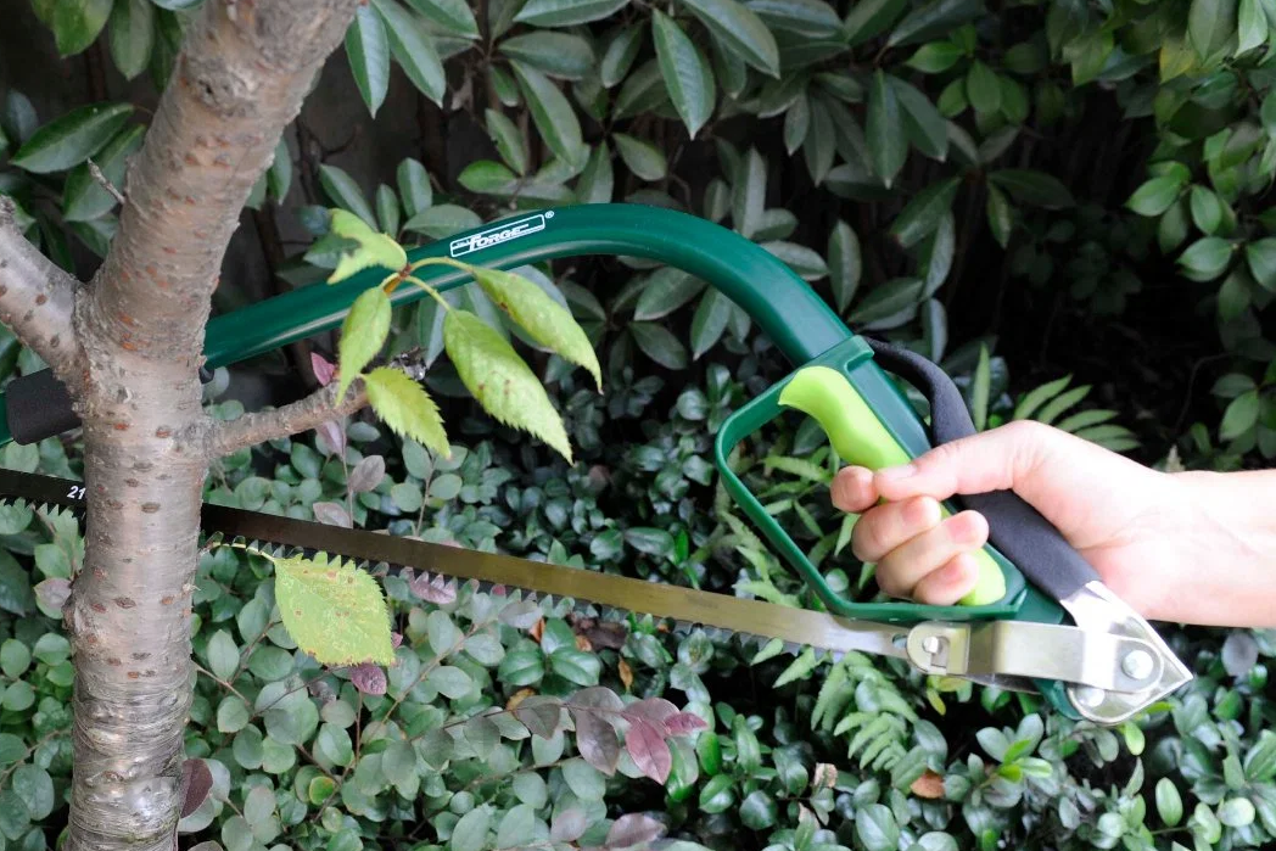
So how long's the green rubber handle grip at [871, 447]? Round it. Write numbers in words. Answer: Fourteen centimetres
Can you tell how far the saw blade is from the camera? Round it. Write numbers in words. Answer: Seventy-one centimetres
